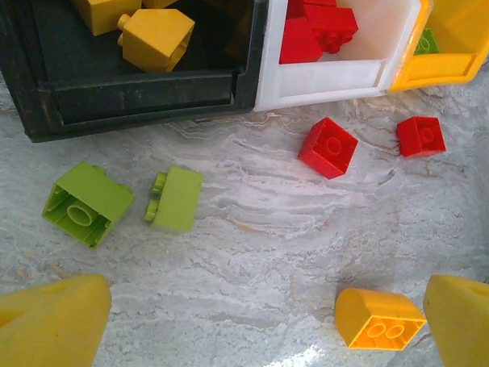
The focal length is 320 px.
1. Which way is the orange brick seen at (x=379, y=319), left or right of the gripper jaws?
Right
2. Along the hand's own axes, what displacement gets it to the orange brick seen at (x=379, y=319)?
Right by 7.3cm, then down by 9.9cm, then forward by 7.4cm
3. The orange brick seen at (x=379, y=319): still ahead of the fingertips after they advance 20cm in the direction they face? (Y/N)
N
